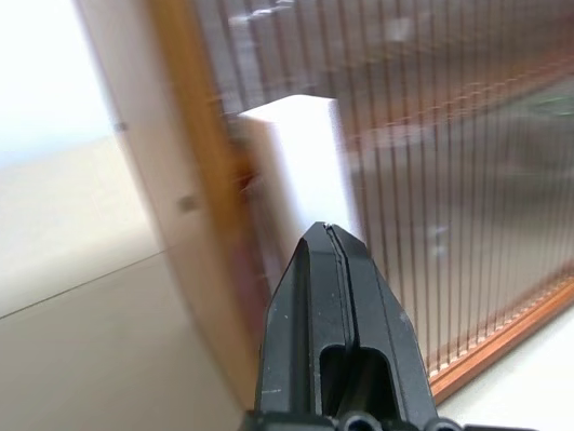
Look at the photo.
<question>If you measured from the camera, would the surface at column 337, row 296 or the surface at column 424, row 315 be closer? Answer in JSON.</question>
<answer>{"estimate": "surface at column 337, row 296"}</answer>
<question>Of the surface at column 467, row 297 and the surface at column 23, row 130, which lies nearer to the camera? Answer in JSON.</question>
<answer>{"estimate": "surface at column 467, row 297"}</answer>
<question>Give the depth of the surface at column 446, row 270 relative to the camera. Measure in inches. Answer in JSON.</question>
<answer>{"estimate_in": 6.1}</answer>
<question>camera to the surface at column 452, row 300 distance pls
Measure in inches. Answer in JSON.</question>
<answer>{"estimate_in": 6.5}</answer>
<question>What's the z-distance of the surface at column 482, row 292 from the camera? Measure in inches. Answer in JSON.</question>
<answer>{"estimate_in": 6.8}</answer>
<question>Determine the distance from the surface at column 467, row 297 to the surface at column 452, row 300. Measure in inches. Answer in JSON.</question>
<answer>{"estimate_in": 0.3}</answer>
